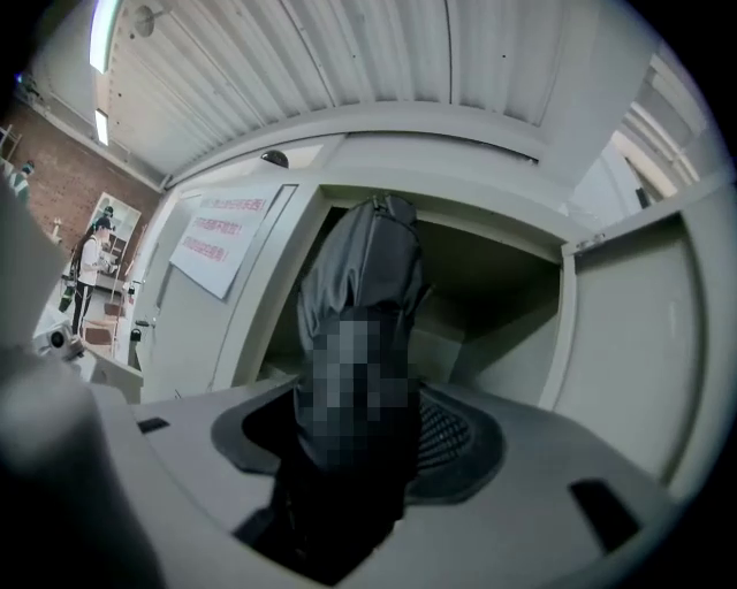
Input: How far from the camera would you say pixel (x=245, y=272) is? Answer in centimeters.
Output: 16.0 cm.
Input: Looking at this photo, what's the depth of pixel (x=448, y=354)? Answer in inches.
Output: 17.9 in.
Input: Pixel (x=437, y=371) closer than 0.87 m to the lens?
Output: Yep.
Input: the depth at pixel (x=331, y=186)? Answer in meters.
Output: 0.165 m.
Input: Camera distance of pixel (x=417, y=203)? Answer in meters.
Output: 0.143 m.
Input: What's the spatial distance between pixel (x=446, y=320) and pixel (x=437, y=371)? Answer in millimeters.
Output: 149 mm.
